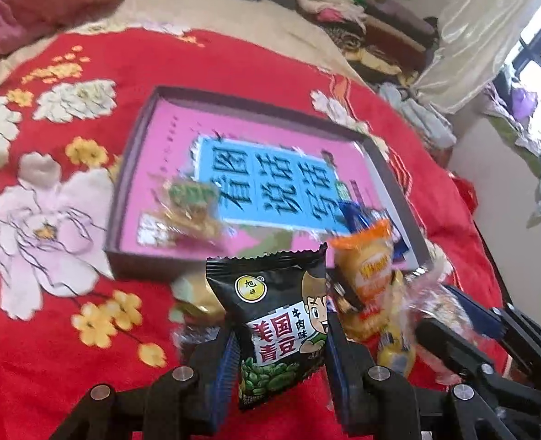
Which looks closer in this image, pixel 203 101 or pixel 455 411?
pixel 455 411

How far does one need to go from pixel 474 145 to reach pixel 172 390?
1955 millimetres

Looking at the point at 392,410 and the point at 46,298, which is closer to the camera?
the point at 392,410

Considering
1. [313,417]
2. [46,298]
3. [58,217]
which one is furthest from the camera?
[58,217]

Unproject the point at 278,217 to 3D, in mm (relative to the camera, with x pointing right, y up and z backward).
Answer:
(8, 2, -261)

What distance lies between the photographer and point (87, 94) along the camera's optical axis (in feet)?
0.829

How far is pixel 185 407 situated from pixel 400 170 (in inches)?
17.38

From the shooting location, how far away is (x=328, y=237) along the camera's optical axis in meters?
0.269

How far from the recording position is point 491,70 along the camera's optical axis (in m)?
1.064

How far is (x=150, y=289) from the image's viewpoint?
17.5cm

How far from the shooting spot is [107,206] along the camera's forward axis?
8.05 inches

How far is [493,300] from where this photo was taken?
32.5 centimetres

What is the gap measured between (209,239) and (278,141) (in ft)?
0.607

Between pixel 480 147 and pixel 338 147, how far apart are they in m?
1.611

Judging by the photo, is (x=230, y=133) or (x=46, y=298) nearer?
(x=46, y=298)

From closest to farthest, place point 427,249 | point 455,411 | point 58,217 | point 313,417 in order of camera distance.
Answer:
1. point 455,411
2. point 313,417
3. point 58,217
4. point 427,249

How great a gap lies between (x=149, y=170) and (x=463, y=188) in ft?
5.205

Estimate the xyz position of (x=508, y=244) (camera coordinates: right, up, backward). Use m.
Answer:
(1.401, -0.107, -1.228)

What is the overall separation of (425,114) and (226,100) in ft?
4.506

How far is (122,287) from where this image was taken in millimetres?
164

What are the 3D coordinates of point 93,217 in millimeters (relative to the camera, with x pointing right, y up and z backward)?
(-142, 5, -195)

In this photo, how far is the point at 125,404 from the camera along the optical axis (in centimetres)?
6.1

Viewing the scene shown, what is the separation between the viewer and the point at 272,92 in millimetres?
434
